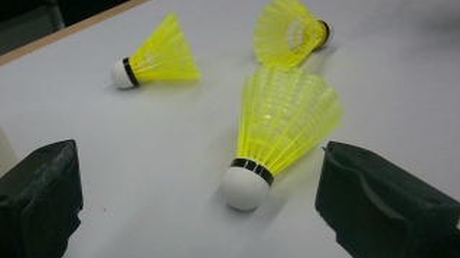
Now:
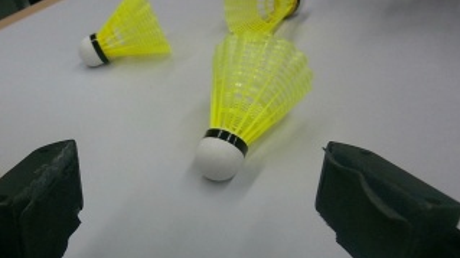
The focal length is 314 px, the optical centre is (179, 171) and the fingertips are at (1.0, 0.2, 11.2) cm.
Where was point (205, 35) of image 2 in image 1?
[233, 62]
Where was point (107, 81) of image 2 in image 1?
[136, 103]
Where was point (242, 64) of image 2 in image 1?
[272, 97]
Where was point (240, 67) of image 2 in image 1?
[269, 99]
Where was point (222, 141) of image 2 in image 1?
[249, 172]
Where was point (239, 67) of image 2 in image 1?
[269, 99]
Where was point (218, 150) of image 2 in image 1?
[244, 180]
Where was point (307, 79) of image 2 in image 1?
[336, 115]
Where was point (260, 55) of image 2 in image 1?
[290, 89]
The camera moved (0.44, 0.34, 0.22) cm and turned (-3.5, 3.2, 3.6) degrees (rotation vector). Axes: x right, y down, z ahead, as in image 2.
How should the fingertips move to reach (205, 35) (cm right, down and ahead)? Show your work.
In image 1: (233, 62)
Lens distortion: small
Without the rotation = (233, 62) rotated by (3.5, -3.2, -3.6) degrees = (209, 38)
Shift in x = 209 − 205 = 4 px, too small to triangulate
Depth by eye ≈ 31.9 cm
Right of the camera ≈ 2.7 cm
Down from the camera ≈ -14.0 cm
From the fingertips = (right, down, depth) − fingertips = (2.7, -14.0, 31.9) − (1.0, 0.2, 11.2) = (1.7, -14.2, 20.7) cm
Between the fingers? no
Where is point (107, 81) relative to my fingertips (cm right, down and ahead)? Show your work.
In image 1: (136, 103)
Lens distortion: small
Without the rotation = (136, 103) rotated by (3.5, -3.2, -3.6) degrees = (112, 85)
Shift in x = 112 − 107 = 5 px, too small to triangulate
Depth by eye ≈ 27.8 cm
Right of the camera = (x − centre x) × depth ÷ focal length = (107 − 179) × 27.8 ÷ 314 = -6.4 cm
Down from the camera = (y − centre y) × depth ÷ focal length = (81 − 171) × 27.8 ÷ 314 = -8.0 cm
From the fingertips = (right, down, depth) − fingertips = (-6.4, -8.0, 27.8) − (1.0, 0.2, 11.2) = (-7.4, -8.2, 16.6) cm
Between the fingers? no
